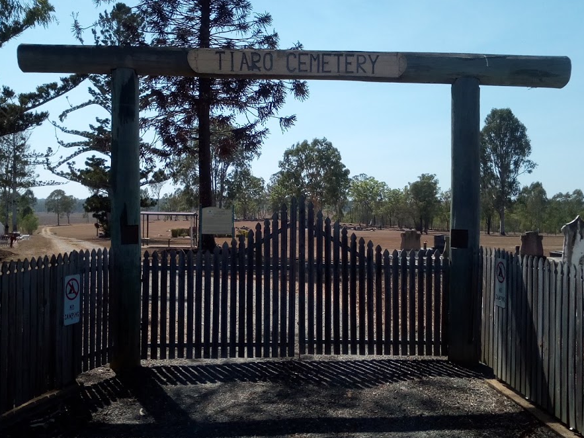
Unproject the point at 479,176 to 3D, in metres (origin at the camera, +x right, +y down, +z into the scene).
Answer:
(2.77, -0.63, 8.05)

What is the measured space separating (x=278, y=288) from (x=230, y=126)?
12.0m

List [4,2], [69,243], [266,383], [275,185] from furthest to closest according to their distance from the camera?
1. [275,185]
2. [69,243]
3. [4,2]
4. [266,383]

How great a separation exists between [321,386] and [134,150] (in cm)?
398

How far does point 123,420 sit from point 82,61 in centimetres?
459

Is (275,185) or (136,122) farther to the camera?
(275,185)

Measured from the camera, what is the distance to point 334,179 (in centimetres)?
6291

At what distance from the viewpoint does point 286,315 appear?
7.66 meters

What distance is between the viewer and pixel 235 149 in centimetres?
1776

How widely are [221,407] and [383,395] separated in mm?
1849

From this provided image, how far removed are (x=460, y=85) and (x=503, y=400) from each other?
4159 mm

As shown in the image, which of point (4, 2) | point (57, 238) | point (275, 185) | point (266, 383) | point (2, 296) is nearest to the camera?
point (2, 296)

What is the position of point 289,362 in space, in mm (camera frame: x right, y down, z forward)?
(-36, 1976, 7540)

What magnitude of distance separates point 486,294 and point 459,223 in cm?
103

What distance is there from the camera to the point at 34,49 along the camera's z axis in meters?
7.19

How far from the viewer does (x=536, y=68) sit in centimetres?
749

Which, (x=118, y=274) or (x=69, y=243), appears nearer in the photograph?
(x=118, y=274)

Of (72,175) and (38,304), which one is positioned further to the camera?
(72,175)

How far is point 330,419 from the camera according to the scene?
218 inches

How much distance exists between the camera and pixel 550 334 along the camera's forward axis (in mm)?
5590

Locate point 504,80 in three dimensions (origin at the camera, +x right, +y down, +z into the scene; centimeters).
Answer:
(298, -194, 758)

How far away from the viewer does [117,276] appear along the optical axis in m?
7.30

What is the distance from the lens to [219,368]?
737 centimetres
